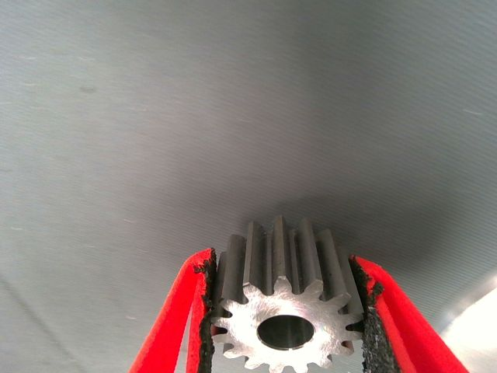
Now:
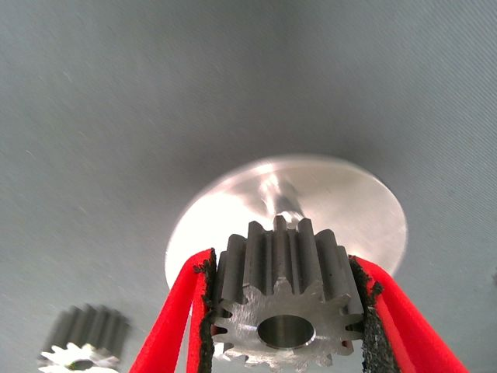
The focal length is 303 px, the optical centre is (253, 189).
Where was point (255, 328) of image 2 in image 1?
moved
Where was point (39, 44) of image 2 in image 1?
[367, 114]
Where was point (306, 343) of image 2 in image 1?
moved
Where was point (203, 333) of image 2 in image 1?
on the gripper
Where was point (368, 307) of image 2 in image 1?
on the gripper
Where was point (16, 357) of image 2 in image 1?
out of view
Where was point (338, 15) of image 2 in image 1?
out of view
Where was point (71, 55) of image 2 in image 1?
[400, 122]
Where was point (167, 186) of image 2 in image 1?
[457, 264]
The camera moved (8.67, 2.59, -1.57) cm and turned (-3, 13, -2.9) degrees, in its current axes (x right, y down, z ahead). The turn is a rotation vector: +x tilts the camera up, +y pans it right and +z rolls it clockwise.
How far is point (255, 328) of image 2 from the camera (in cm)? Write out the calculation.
In image 1: it moved, so can't triangulate
Estimated depth: about 8.1 cm
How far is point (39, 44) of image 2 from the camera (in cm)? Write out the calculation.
In image 1: (367, 114)
Lens distortion: small
With the camera's turn undone = (367, 114) rotated by (3, -13, 2.9) degrees = (298, 106)
Parallax in x = 298 - 39 = 259 px
Pixels from centre = 298 - 253 = 45 px
Depth = (focal length * move right - pixels from centre * move ahead) / parallax = (303 * 8.67 - 45 * (-1.57)) / 259 = (2627.01 - (-70.65)) / 259 = 2697.66 / 259 = 10.4 cm
